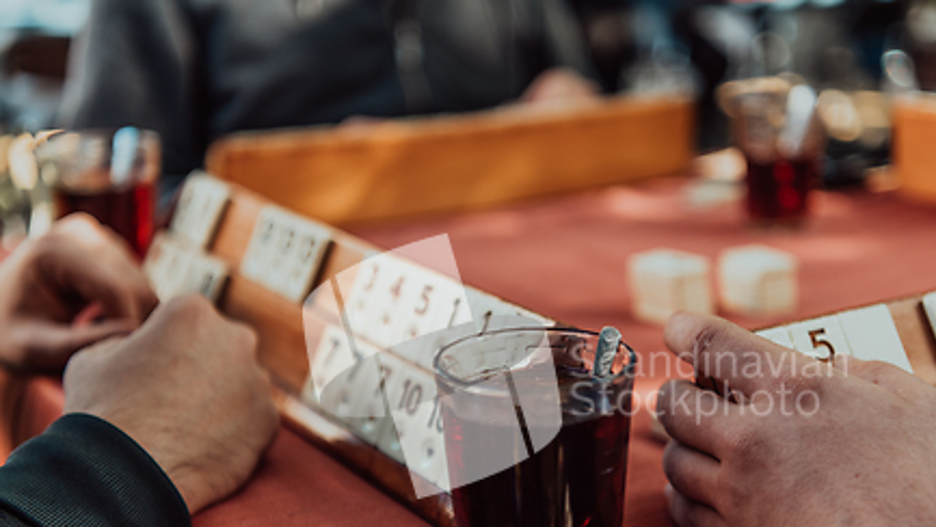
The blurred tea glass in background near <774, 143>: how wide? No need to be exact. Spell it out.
Fifty-nine millimetres.
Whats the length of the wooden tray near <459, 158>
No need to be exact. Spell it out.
Three hundred fifty-nine millimetres.
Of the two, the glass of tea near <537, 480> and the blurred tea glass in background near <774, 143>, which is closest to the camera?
The glass of tea.
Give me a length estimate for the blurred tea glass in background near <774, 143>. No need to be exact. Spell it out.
One hundred one millimetres.
